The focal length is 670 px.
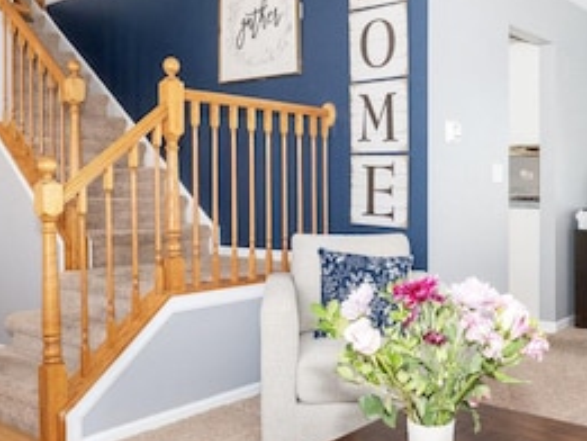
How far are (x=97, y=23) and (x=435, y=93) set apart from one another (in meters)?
3.38

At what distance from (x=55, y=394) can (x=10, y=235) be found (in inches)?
73.6

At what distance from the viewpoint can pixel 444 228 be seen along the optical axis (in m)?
3.60

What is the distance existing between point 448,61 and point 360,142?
26.0 inches

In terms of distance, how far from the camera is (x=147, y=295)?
316 centimetres

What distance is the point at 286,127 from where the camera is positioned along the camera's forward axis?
387 centimetres

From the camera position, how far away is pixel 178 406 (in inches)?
127

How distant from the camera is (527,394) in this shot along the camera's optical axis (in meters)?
3.42

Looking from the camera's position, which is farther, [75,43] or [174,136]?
[75,43]

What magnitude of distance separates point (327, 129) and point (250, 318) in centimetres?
116

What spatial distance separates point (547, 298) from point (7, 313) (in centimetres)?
369

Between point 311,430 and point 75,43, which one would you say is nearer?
point 311,430

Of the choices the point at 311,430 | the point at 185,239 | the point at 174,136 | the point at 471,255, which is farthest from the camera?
the point at 185,239

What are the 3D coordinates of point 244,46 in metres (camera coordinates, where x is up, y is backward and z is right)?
(1.16, -4.40, -0.31)

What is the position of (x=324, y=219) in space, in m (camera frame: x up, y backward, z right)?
(0.02, -3.98, 0.20)

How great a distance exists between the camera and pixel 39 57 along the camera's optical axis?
4.30 meters

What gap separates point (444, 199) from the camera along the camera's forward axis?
11.8ft

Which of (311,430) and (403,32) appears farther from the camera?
(403,32)

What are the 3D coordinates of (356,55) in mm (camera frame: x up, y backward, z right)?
(945, -3732, 367)

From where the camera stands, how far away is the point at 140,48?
5.25 meters

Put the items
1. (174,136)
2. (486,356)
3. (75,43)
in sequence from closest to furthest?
(486,356), (174,136), (75,43)

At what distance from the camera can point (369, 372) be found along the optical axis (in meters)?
1.36

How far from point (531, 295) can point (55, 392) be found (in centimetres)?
343
